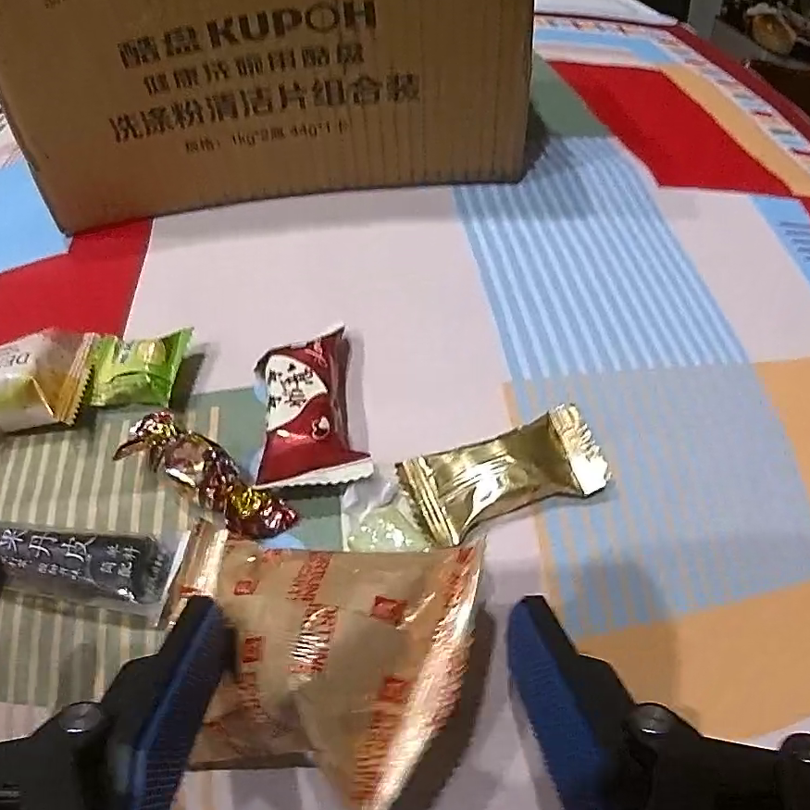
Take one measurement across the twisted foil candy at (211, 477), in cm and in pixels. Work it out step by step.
Real span ≈ 1.7 cm
Endpoints: (197, 500), (228, 452)
Span in pixels = √((228 - 197)² + (500 - 452)²) = 57 px
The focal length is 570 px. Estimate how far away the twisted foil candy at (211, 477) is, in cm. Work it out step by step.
Depth = focal length × real span / span in pixels = 570 × 1.7 / 57 = 17.0 cm
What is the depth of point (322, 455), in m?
0.160
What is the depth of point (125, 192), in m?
0.233
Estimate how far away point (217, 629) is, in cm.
10.7
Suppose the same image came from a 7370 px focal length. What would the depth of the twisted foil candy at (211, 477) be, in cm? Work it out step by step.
Depth = focal length × real span / span in pixels = 7370 × 1.7 / 57 = 219.8 cm
